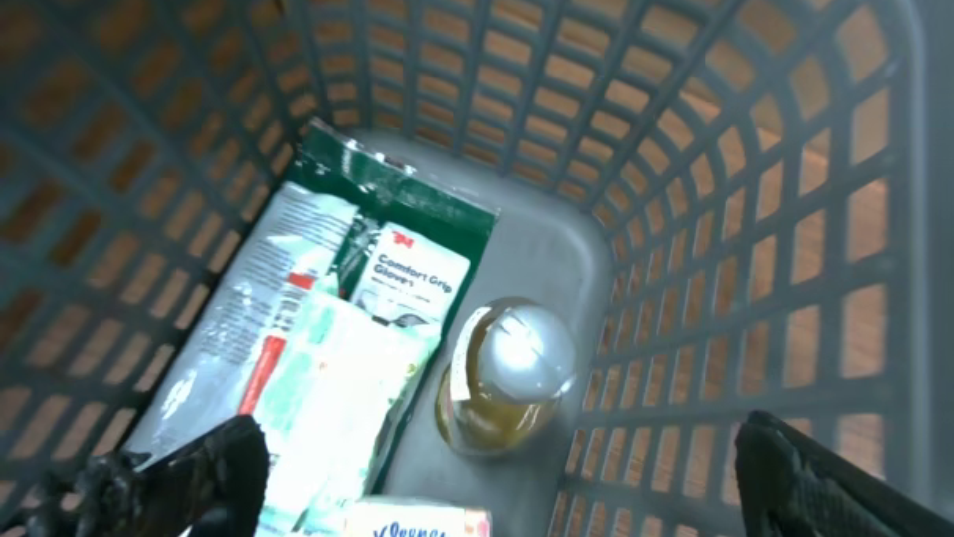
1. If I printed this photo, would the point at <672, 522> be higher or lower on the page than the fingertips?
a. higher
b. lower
b
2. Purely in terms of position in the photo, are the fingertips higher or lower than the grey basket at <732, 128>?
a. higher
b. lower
b
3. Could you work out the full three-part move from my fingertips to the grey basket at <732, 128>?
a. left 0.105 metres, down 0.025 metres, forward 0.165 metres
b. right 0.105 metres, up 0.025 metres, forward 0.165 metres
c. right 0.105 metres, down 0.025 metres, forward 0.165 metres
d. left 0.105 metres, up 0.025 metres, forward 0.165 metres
b
